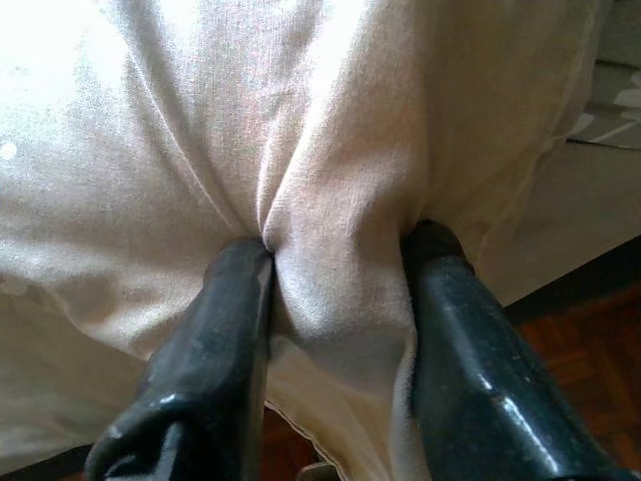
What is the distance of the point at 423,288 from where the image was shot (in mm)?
72

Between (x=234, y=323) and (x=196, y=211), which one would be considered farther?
(x=196, y=211)

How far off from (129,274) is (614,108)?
6.09 inches

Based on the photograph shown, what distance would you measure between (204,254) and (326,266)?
40 millimetres

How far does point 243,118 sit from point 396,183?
34 millimetres

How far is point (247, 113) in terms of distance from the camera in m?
0.080

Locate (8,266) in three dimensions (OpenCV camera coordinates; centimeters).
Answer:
(-8.5, 0.8, 10.9)

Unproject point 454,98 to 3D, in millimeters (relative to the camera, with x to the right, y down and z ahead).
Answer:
(27, -28, 81)

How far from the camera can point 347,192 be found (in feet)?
0.231

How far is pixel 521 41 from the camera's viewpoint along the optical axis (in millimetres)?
87

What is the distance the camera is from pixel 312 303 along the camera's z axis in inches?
2.95

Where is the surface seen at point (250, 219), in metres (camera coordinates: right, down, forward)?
(-0.015, -0.003, 0.088)

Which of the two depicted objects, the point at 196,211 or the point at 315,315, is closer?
the point at 315,315

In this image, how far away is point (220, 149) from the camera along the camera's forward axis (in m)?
0.084

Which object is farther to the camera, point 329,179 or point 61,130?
point 61,130

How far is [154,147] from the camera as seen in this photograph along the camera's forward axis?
9.0 centimetres

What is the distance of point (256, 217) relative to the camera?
3.43 inches

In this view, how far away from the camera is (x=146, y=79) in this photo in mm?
83

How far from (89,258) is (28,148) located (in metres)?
0.030

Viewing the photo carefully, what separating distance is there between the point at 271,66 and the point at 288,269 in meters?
0.038
